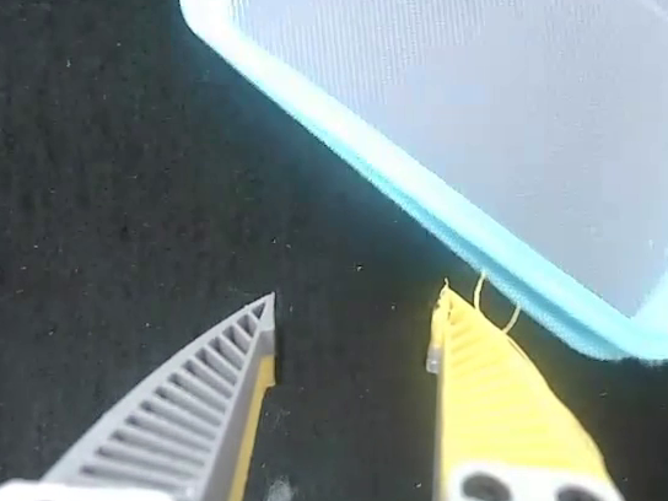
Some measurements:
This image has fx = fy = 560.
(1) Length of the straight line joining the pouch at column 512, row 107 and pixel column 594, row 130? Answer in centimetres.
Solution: About 3.2 centimetres.
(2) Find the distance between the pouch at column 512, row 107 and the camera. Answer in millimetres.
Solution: Looks like 212 millimetres.
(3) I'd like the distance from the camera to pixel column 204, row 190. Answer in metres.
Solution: Approximately 0.209 metres.
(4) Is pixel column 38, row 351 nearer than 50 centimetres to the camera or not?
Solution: yes
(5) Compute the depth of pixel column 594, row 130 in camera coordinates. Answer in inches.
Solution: The camera is 8.3 inches from pixel column 594, row 130.
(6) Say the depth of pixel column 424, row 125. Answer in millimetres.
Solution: 211 millimetres, roughly.
